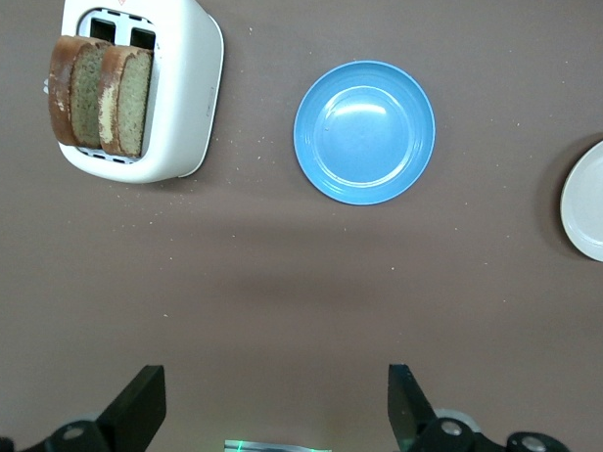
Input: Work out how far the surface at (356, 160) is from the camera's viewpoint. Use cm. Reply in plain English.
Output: 55.9 cm.
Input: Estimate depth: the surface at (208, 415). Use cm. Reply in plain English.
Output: It's about 66.8 cm away.
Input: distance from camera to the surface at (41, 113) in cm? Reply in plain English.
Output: 56.0 cm or so.
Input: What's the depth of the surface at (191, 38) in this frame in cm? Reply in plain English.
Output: The depth is 40.3 cm.
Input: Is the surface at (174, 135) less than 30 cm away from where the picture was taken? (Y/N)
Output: N
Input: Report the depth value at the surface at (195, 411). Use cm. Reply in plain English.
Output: About 66.7 cm.
